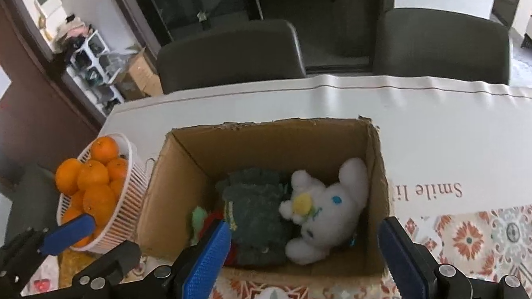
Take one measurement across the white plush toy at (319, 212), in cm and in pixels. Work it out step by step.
Physical size ≈ 9.5 cm
Edges: (284, 218), (364, 206)
Size in the image = √((364 - 284)² + (218 - 206)²) = 81 px
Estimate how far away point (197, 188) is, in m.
0.32
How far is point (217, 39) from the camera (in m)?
0.47
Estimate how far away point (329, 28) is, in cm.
187.6
